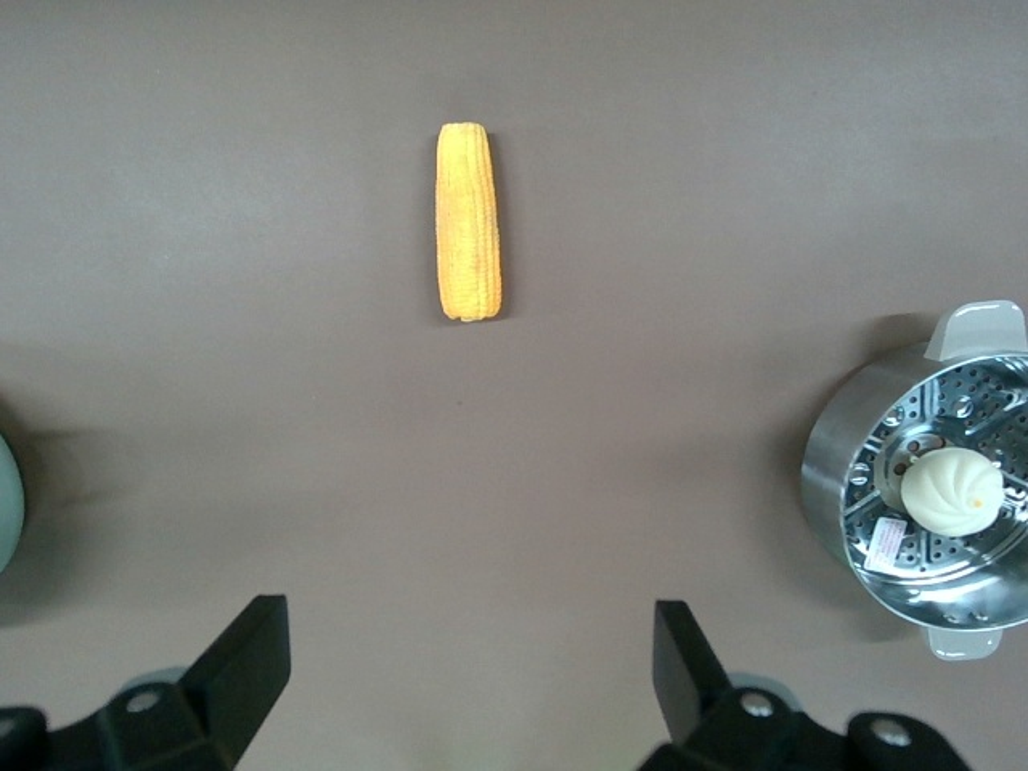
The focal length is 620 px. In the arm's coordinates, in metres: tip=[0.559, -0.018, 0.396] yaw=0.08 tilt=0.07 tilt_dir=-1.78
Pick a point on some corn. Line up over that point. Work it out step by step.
Corn: pixel (466, 193)
Spot straight below the gripper: (510, 371)
Gap right in the image ≈ -0.031 m
Gap up in the image ≈ 0.148 m
Image right, in the arm's axes = (cos(yaw), sin(yaw)) = (cos(0.08), sin(0.08)) = (0.997, 0.080)
Image up, in the arm's axes = (-sin(yaw), cos(yaw)) = (-0.080, 0.997)
Move = gap right × image right + gap up × image up = -0.031 × (0.997, 0.080) + 0.148 × (-0.080, 0.997) = (-0.043, 0.145) m
Goal = tip + move = (0.559, -0.018) + (-0.043, 0.145) = (0.516, 0.127) m
Distance to move = √((-0.043)² + 0.145²) = 0.151 m
Lined up before the move (within 0.02 m)? 0.151 ≥ 0.02, so no
